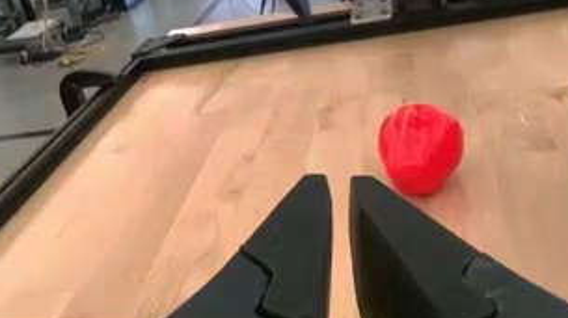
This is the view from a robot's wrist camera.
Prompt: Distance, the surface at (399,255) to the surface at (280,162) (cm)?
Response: 43.7

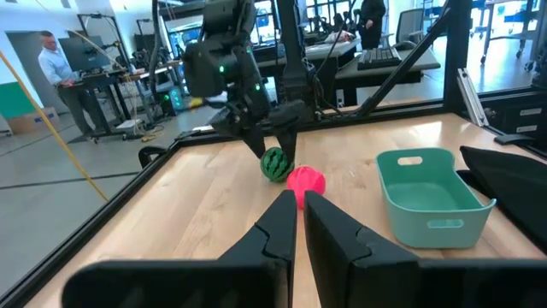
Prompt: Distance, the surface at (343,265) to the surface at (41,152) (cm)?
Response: 601.8

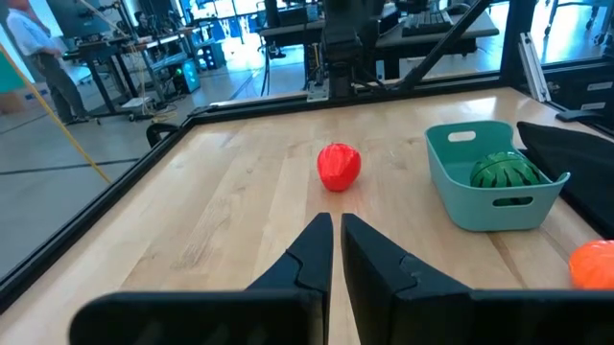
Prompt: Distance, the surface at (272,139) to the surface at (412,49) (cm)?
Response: 69.4

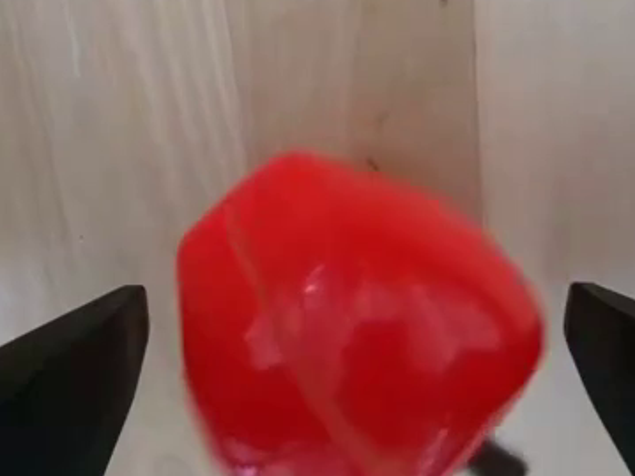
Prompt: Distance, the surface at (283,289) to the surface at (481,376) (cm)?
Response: 3.0

